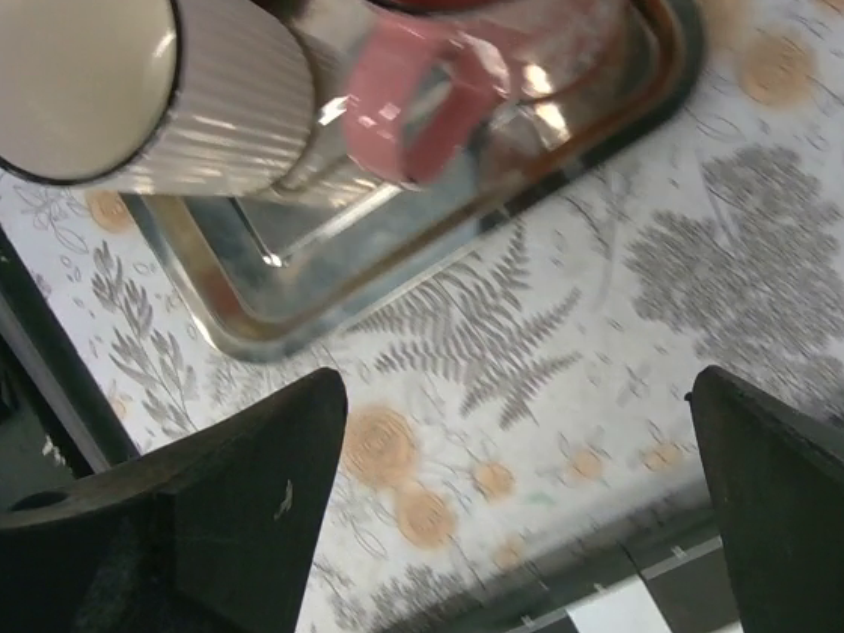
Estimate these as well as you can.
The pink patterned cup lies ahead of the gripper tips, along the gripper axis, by 77 millimetres.
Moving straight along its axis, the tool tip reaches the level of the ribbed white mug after 145 millimetres.
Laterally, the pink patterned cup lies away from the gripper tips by 5 millimetres to the left.
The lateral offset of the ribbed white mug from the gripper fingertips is 153 millimetres to the left.
